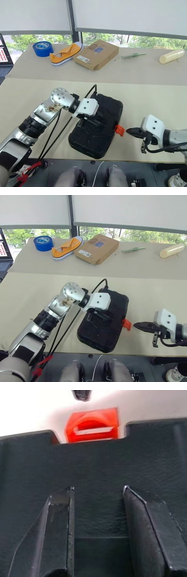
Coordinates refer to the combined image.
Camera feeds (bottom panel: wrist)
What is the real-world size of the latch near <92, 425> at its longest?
28 mm
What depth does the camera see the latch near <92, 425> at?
130 mm
